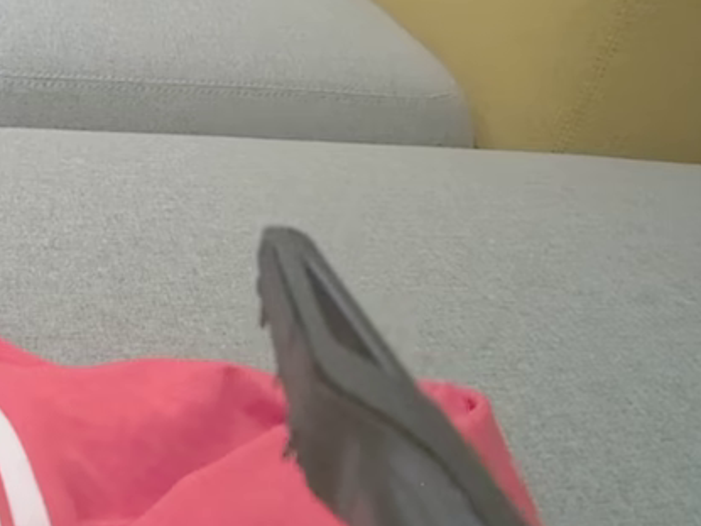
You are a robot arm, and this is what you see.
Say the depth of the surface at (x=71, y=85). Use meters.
0.65 m
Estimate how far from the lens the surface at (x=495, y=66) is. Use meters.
0.89 m
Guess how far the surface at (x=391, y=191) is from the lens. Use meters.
0.52 m
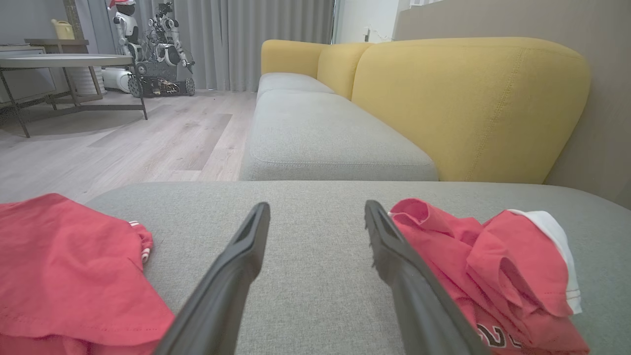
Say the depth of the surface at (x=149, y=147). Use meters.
1.44 m
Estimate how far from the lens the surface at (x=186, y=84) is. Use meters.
2.87 m
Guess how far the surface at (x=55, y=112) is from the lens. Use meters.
1.69 m
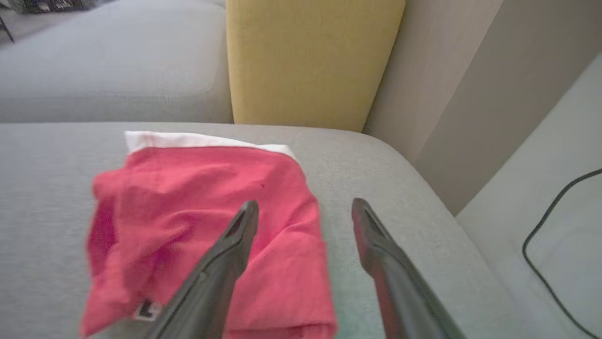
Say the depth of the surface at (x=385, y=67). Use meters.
0.47 m
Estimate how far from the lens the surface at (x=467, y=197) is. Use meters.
0.56 m
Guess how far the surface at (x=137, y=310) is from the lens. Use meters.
0.15 m
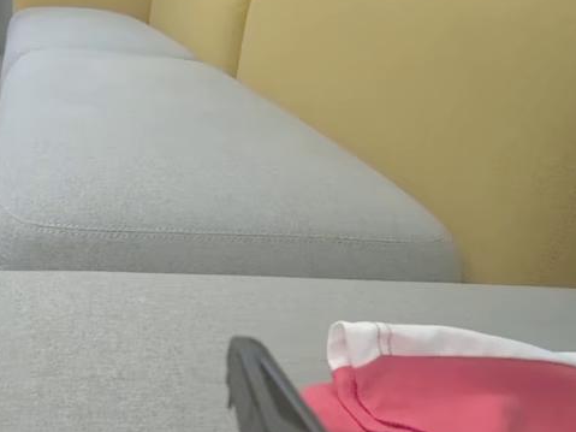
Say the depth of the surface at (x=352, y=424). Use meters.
0.21 m
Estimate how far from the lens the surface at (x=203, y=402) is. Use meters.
0.29 m
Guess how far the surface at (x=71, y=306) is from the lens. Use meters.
0.36 m
